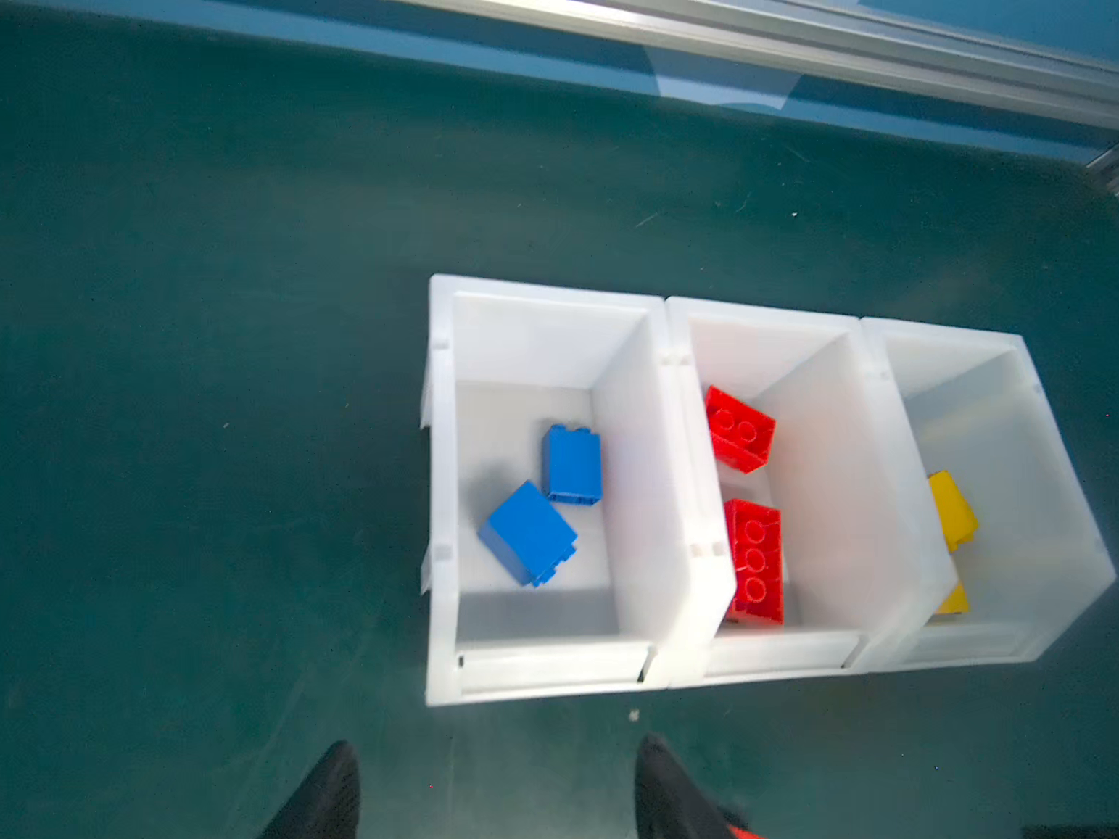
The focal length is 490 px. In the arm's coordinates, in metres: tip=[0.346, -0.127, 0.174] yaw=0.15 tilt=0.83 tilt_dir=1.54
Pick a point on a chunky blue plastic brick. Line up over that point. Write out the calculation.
Chunky blue plastic brick: at (529, 536)
Going straight down, the gripper lands at: (434, 689)
Gap right in the picture: about 0.045 m
Gap up in the picture: about 0.065 m
Picture right, in the arm's axes = (cos(yaw), sin(yaw)) = (cos(0.15), sin(0.15)) = (0.989, 0.149)
Picture up, in the arm's axes = (-sin(yaw), cos(yaw)) = (-0.149, 0.989)
Move = gap right * picture right + gap up * picture up = 0.045 * (0.989, 0.149) + 0.065 * (-0.149, 0.989) = (0.035, 0.071) m
Target = tip + move = (0.346, -0.127) + (0.035, 0.071) = (0.381, -0.056) m
Distance to move = sqrt(0.035^2 + 0.071^2) = 0.079 m
Lined up to begin with (within 0.02 m)? 0.079 >= 0.02, so no
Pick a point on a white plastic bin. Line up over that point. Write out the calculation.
White plastic bin: at (1032, 566)
Going straight down, the gripper lands at: (434, 689)
Gap right in the picture: about 0.345 m
Gap up in the picture: about 0.054 m
Picture right, in the arm's axes = (cos(yaw), sin(yaw)) = (cos(0.15), sin(0.15)) = (0.989, 0.149)
Picture up, in the arm's axes = (-sin(yaw), cos(yaw)) = (-0.149, 0.989)
Move = gap right * picture right + gap up * picture up = 0.345 * (0.989, 0.149) + 0.054 * (-0.149, 0.989) = (0.333, 0.105) m
Target = tip + move = (0.346, -0.127) + (0.333, 0.105) = (0.679, -0.022) m
Distance to move = sqrt(0.333^2 + 0.105^2) = 0.349 m
Lined up to begin with (within 0.02 m)? 0.349 >= 0.02, so no
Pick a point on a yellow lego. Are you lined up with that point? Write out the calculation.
Yellow lego: at (959, 521)
Going straight down, the gripper lands at: (434, 689)
Gap right in the picture: about 0.322 m
Gap up in the picture: about 0.082 m
Picture right, in the arm's axes = (cos(yaw), sin(yaw)) = (cos(0.15), sin(0.15)) = (0.989, 0.149)
Picture up, in the arm's axes = (-sin(yaw), cos(yaw)) = (-0.149, 0.989)
Move = gap right * picture right + gap up * picture up = 0.322 * (0.989, 0.149) + 0.082 * (-0.149, 0.989) = (0.306, 0.129) m
Target = tip + move = (0.346, -0.127) + (0.306, 0.129) = (0.652, 0.002) m
Distance to move = sqrt(0.306^2 + 0.129^2) = 0.332 m
Lined up (within 0.02 m)? 0.332 >= 0.02, so no
